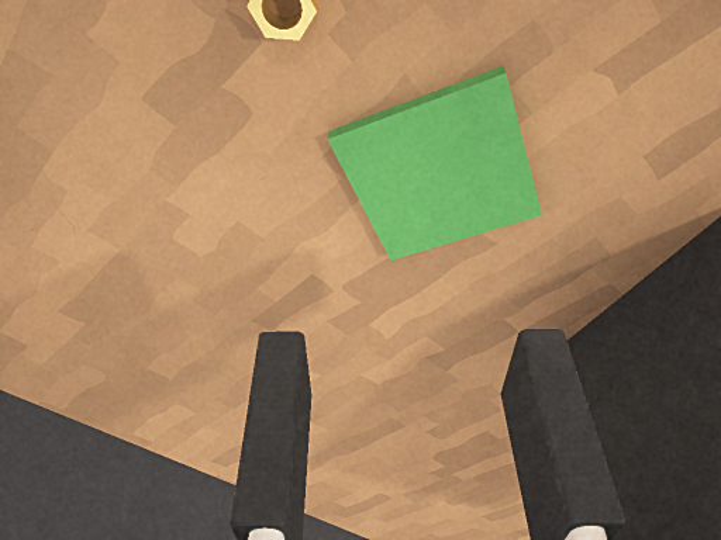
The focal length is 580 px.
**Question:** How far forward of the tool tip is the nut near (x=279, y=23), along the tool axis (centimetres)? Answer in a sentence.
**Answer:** The axial distance from the jaws to the nut near (x=279, y=23) is 5.5cm.

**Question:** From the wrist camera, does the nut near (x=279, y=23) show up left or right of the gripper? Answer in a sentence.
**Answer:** Relative to my fingers, the nut near (x=279, y=23) is on my left.

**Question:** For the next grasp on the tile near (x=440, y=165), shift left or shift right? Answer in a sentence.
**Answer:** Compared with the jaws, the tile near (x=440, y=165) is off to the right.

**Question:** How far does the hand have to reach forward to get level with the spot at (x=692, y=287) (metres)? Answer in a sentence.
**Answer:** For the fingertips to be even with the spot at (x=692, y=287), the arm must advance 0.042m.

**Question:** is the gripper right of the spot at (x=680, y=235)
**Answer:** no

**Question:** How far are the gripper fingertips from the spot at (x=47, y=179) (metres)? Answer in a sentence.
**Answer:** The separation between the fingertips and the spot at (x=47, y=179) measures 0.115m.

